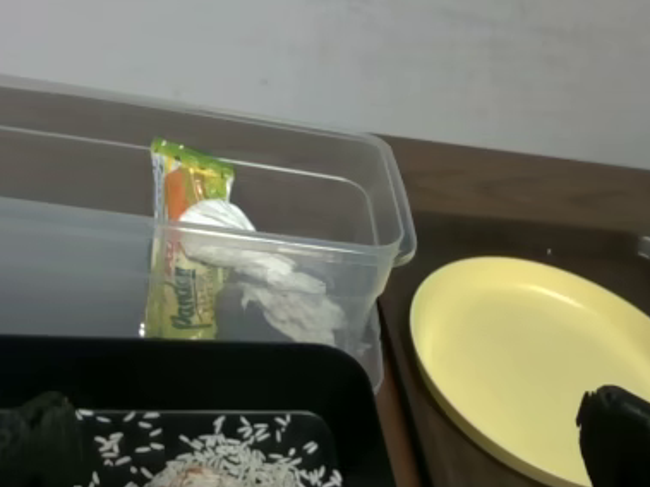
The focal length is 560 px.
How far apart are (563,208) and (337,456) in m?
0.38

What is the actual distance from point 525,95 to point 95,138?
46.0 cm

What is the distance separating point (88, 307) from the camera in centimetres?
28.2

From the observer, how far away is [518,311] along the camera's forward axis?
39.0 cm

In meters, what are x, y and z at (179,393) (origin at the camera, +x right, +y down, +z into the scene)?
(-0.071, 0.073, 0.274)

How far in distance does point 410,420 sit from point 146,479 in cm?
13.5

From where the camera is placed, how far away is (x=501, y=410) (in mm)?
314

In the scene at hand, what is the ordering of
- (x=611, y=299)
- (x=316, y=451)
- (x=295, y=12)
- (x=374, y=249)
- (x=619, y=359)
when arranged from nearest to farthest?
(x=374, y=249) < (x=316, y=451) < (x=619, y=359) < (x=611, y=299) < (x=295, y=12)

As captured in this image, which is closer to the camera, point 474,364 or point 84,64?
point 474,364

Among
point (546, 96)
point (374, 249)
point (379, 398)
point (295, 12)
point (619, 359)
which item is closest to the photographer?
point (374, 249)

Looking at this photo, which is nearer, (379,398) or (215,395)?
(215,395)

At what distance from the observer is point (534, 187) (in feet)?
1.89

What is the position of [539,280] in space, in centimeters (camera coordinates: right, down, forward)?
(15.7, 2.7, 40.9)

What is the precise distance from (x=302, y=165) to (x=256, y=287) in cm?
11.7

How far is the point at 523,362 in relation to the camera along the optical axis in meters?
0.35

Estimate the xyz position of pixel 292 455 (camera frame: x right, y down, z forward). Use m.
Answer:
(-0.016, 0.101, 0.270)

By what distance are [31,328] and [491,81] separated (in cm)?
50.2

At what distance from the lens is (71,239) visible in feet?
0.81

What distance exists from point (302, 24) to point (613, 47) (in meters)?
0.34

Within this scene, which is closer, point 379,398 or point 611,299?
point 379,398

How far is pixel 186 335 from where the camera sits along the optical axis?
292 mm

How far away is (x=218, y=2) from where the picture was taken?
0.52 m

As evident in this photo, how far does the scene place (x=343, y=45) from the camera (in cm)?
55.9
